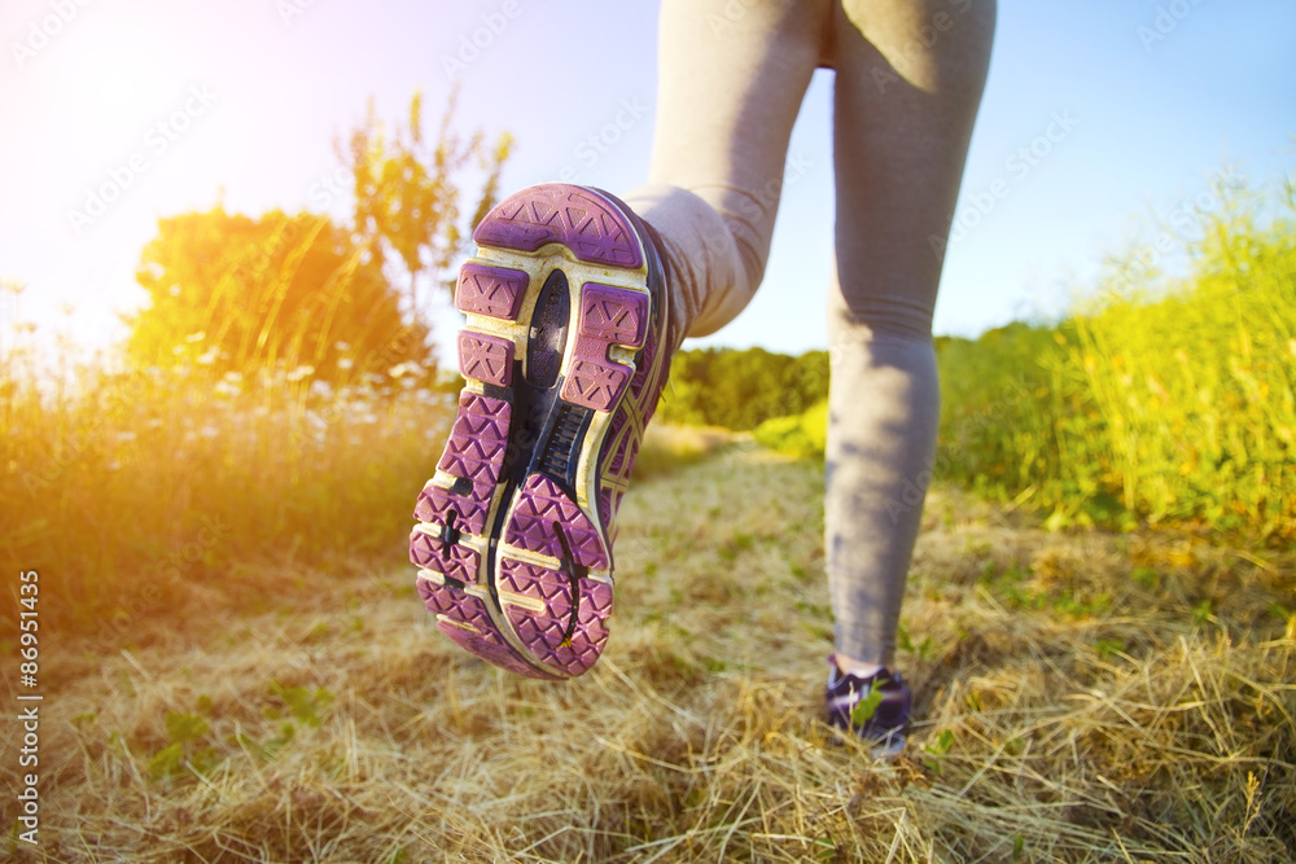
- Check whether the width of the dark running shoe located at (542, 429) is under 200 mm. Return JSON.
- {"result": true}
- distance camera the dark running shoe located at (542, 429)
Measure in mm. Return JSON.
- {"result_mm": 448}
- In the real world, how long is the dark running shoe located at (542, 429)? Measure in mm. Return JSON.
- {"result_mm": 255}
